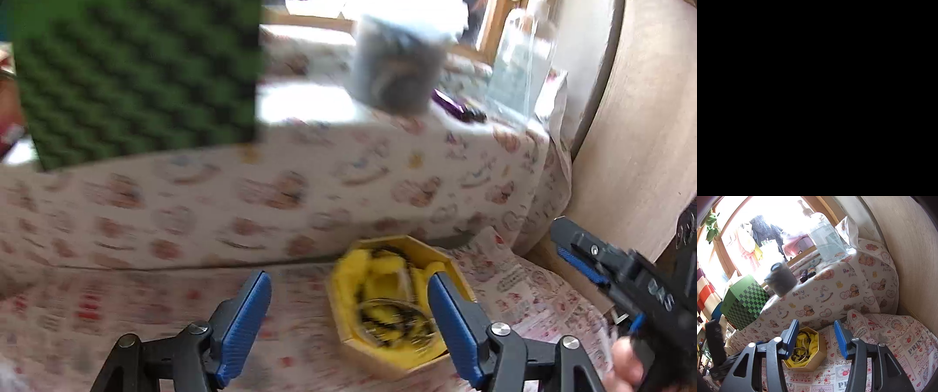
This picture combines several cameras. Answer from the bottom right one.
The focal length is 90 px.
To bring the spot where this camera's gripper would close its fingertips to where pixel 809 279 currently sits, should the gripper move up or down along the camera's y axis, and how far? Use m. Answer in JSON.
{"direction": "up", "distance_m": 0.082}

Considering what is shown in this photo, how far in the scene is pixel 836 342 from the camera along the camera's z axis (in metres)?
0.197

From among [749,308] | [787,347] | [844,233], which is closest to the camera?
[787,347]

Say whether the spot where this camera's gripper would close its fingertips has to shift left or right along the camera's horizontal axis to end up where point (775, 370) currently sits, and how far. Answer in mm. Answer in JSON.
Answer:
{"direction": "left", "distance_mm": 28}

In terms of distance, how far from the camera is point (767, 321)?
26.5 centimetres

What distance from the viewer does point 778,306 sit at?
0.237 meters

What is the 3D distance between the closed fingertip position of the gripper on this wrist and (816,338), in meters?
0.105

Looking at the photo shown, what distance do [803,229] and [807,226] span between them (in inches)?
5.61

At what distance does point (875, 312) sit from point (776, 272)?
11.20 inches

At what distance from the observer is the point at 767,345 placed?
0.063 m

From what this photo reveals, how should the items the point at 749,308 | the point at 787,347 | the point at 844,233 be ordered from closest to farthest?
the point at 787,347 → the point at 844,233 → the point at 749,308

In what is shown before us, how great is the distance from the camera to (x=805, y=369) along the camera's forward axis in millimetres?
157

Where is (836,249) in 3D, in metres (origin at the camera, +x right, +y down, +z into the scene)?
(0.051, -0.124, 0.209)

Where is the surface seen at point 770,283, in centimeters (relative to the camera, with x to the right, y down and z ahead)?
(-12.5, -3.9, 22.5)

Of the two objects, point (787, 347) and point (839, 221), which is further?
point (839, 221)

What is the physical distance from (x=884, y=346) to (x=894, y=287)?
22.5cm

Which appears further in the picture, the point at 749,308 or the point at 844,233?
the point at 749,308

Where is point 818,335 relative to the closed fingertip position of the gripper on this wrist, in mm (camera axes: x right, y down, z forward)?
(1, 53, 75)

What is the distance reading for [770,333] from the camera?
12.03 inches

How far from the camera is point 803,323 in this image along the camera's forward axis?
27.0cm

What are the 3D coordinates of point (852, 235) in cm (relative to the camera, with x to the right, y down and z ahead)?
(8.2, -14.4, 16.4)

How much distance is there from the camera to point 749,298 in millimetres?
237

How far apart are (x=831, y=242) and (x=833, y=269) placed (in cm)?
7.7

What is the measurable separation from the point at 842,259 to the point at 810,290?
0.342ft

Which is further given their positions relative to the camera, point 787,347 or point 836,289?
point 836,289

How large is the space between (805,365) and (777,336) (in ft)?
0.692

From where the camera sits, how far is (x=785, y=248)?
1.068ft
